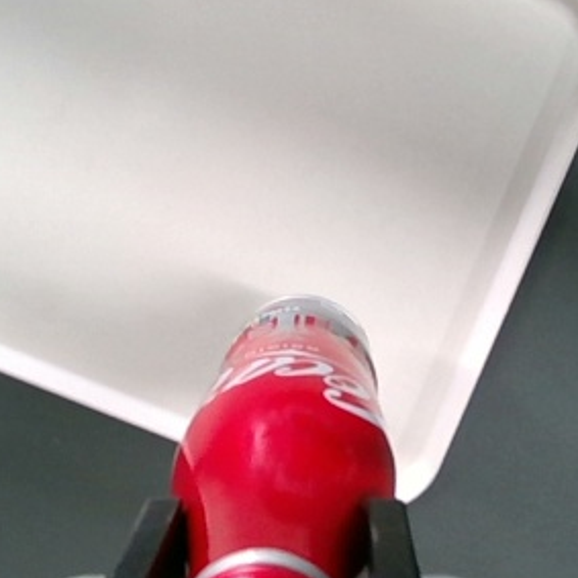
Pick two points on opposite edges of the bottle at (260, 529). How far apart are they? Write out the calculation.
True size ≈ 3.1 cm
Edges: (185, 523), (360, 539)
Apparent size = √((360 - 185)² + (539 - 523)²) = 176 px
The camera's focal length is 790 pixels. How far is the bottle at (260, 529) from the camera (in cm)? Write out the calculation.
Distance = focal length · true size / apparent size = 790 · 3.1 / 176 = 13.9 cm
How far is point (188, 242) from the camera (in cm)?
37.6
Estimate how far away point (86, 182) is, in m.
0.373
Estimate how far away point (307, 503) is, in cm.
13.4
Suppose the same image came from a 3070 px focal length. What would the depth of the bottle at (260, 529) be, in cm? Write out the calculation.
Distance = focal length · true size / apparent size = 3070 · 3.1 / 176 = 54.1 cm
